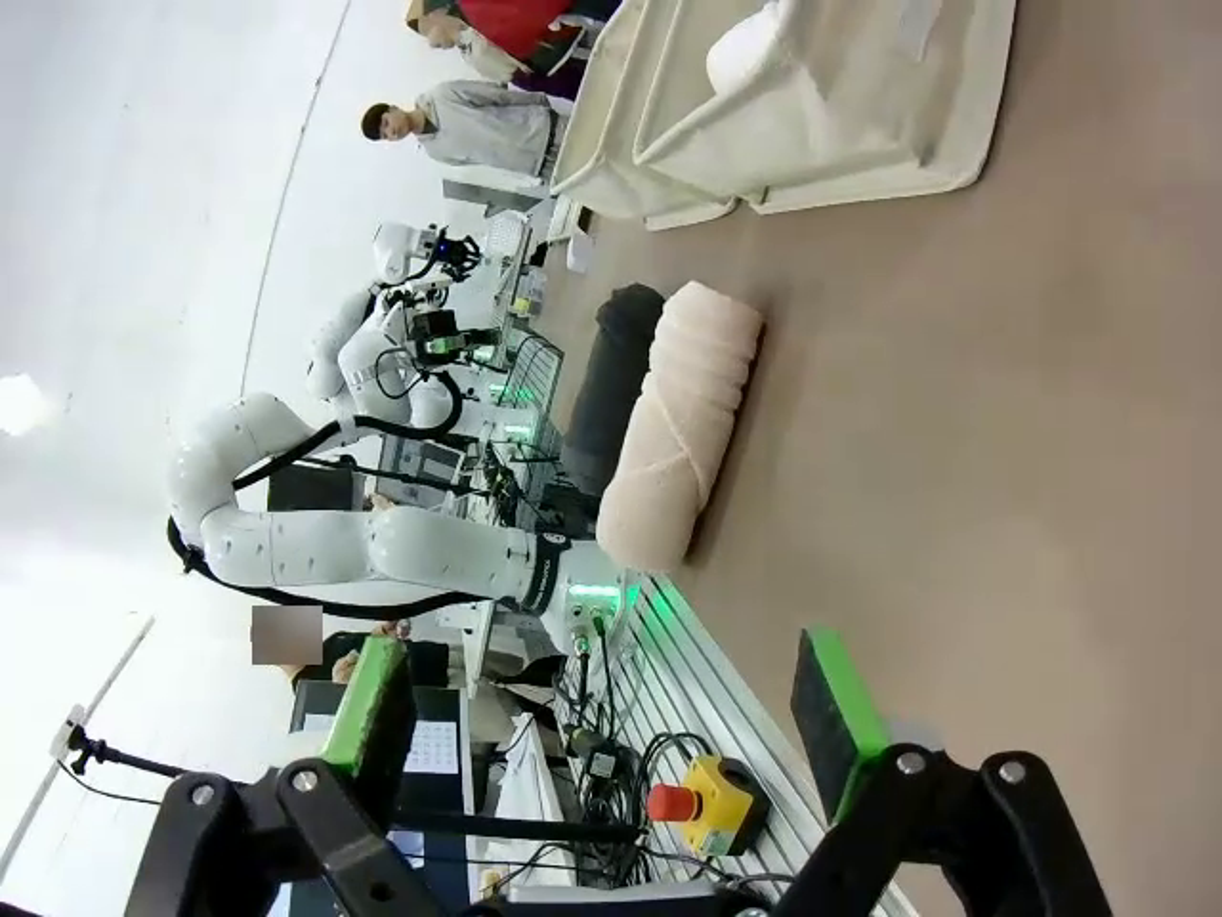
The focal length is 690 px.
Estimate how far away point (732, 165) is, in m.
0.42
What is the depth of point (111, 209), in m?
3.43
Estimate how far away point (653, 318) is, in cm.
66.7
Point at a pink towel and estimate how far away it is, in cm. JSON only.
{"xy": [686, 423], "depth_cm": 49.8}
